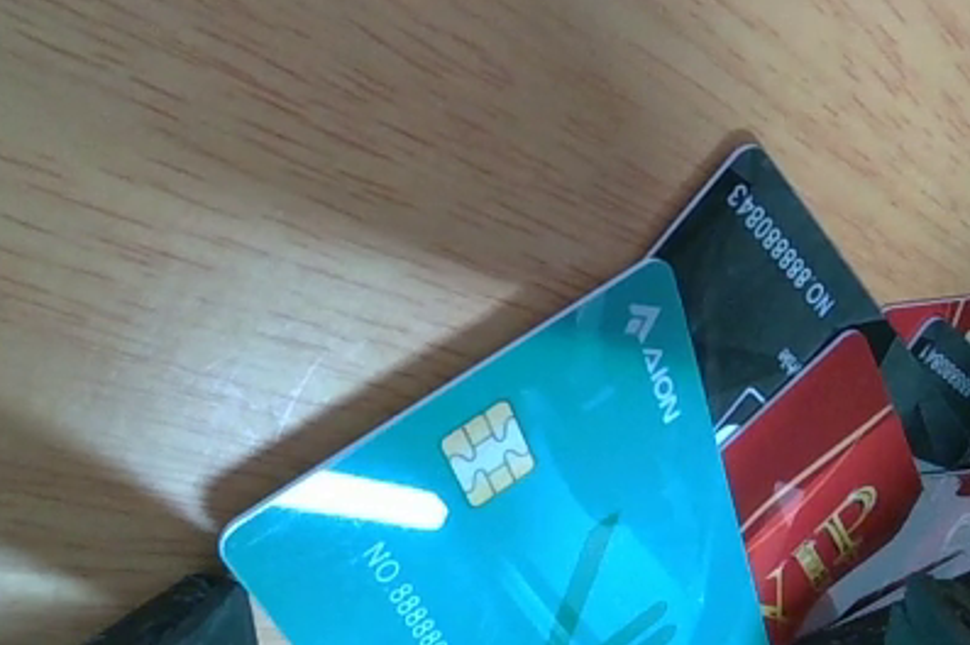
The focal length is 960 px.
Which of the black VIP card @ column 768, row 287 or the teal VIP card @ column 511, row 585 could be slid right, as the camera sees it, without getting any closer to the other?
The black VIP card.

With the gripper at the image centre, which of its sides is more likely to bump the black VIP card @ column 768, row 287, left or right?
Right.

